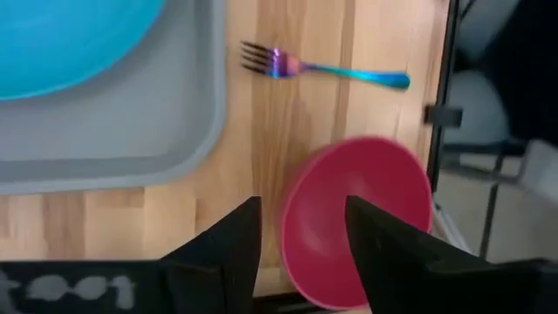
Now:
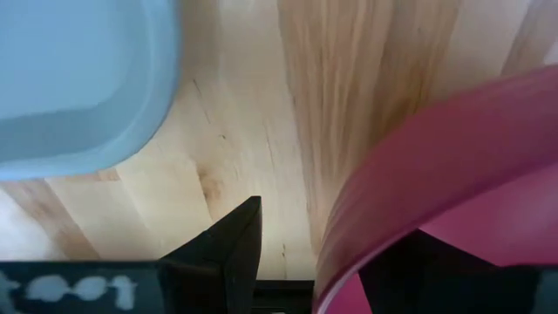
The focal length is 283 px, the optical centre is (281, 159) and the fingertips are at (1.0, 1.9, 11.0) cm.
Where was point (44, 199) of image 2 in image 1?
[73, 221]
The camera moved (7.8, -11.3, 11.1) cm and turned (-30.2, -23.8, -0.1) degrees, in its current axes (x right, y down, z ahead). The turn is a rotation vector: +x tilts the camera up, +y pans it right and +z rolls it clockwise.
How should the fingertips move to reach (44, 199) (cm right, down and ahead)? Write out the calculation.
Same point in image 1: (73, 221)
Lens distortion: small
Without the rotation = (73, 221) rotated by (30.2, 23.8, 0.1) degrees = (217, 68)
Disparity in x = 217 - 44 = 173 px
Pixels from centre = 217 - 281 = -64 px
Depth = (focal length * move right - pixels from centre * move ahead) / disparity = (283 * 7.8 - (-64) * 11.1) / 173 = (2207.4 - (-710.4)) / 173 = 2917.8 / 173 = 16.9 cm
Right of the camera = (x - centre x) * depth / focal length = (44 - 281) * 16.9 / 283 = -14.2 cm
Down from the camera = (y - centre y) * depth / focal length = (199 - 159) * 16.9 / 283 = 2.4 cm
Offset = (right, down, depth) - fingertips = (-14.2, 2.4, 16.9) - (1.0, 1.9, 11.0) = (-15.2, 0.5, 5.9) cm
Would closing now pinch that exact spot? no
